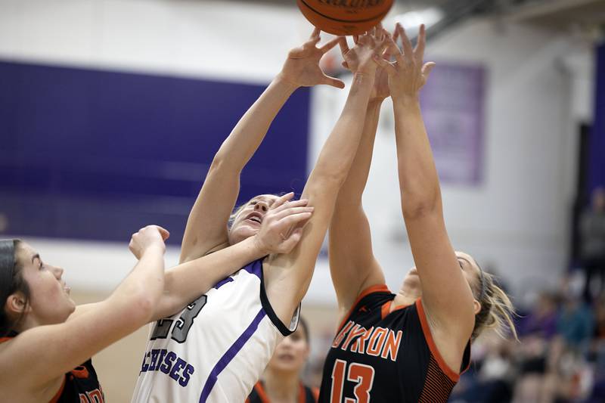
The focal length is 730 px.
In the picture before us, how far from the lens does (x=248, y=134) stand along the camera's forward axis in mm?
2893

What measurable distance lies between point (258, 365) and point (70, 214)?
10777 mm

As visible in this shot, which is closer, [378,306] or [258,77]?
[378,306]

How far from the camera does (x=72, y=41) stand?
1423 centimetres

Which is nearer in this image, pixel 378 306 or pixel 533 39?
pixel 378 306

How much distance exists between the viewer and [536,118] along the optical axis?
52.2 feet

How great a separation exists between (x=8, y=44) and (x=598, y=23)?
39.7ft

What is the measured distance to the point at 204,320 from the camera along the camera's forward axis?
2.47 m

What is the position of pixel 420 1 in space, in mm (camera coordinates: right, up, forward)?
(2512, 4254, 15398)

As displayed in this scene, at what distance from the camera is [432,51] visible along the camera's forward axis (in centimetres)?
1525

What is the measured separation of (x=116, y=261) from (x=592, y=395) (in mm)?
7872

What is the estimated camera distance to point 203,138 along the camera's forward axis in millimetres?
14594

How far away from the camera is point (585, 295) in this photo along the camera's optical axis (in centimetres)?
1239

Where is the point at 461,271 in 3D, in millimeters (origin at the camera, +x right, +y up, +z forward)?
(601, -266, 2738)

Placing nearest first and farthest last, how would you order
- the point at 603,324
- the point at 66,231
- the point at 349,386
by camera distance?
the point at 349,386, the point at 603,324, the point at 66,231

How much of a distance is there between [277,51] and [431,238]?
1257 cm

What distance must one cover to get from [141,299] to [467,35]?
1463 cm

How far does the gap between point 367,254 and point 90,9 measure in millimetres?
12582

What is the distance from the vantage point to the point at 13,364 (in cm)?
216

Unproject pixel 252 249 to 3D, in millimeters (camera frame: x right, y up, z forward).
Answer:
(-178, -174, 2602)

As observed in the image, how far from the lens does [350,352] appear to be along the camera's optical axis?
9.38 feet

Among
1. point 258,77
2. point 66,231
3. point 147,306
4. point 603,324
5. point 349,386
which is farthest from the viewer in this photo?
point 258,77

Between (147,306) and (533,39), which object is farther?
(533,39)
